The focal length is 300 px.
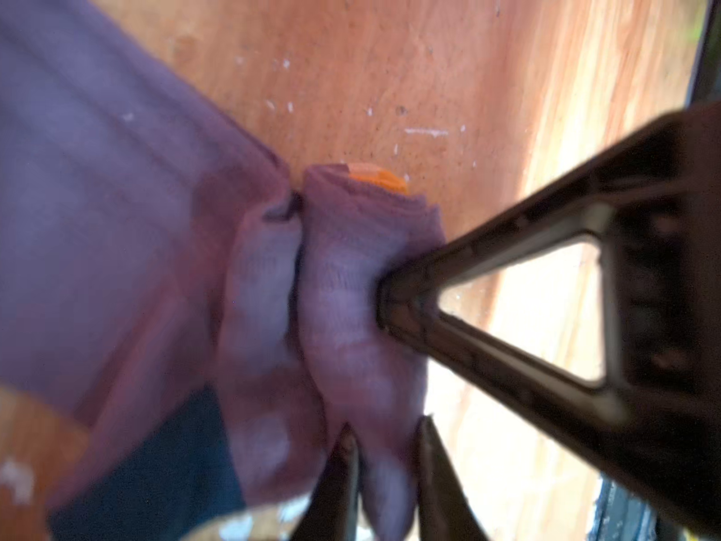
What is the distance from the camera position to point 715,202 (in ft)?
0.133

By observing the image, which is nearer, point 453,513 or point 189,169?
point 453,513

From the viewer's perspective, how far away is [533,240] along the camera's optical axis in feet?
0.219

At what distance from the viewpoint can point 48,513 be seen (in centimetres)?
8.9

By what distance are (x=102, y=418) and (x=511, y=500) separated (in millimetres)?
179

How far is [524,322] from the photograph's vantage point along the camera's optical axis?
0.147 metres

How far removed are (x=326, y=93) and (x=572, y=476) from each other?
22.9cm

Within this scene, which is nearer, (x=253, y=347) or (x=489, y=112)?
(x=253, y=347)

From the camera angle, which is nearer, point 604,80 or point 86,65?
point 86,65

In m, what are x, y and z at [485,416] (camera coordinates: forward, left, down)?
(0.144, -0.061, 0.066)

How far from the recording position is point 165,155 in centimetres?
9.0

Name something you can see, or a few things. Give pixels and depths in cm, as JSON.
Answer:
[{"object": "small roll", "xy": [355, 281], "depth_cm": 9.6}, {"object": "purple sock", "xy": [85, 210], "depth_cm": 8.6}]

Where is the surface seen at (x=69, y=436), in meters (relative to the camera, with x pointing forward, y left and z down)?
(0.091, 0.079, 0.042)

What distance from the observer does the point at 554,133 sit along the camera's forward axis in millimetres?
142

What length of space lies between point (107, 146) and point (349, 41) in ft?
0.262

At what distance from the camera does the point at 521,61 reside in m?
0.131

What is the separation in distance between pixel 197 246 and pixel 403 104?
8.6 centimetres

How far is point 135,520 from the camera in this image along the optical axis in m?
0.095
